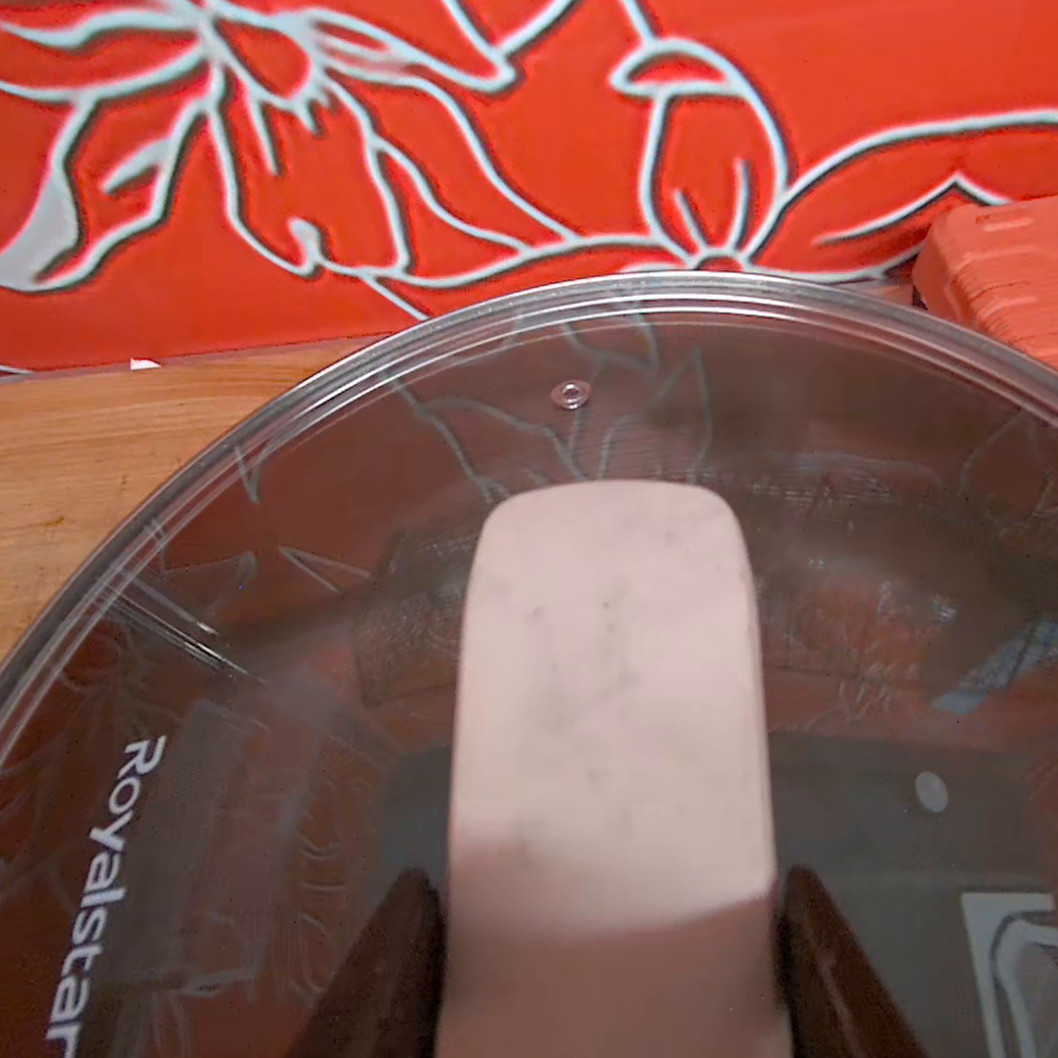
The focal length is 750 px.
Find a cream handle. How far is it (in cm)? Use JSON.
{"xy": [614, 672], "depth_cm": 9.7}
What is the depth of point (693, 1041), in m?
0.079
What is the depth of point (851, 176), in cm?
36.3
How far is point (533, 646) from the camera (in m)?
0.099
